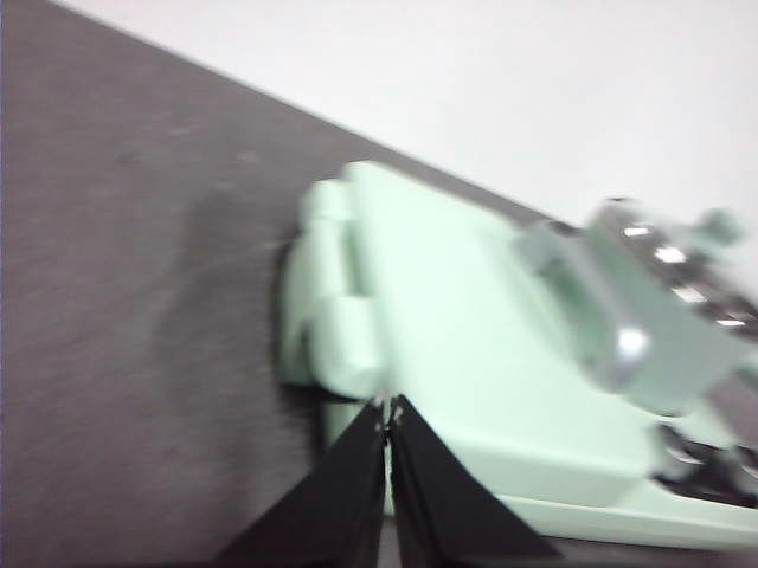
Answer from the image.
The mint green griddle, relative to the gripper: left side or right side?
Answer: right
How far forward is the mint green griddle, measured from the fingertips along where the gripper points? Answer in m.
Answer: 0.177 m
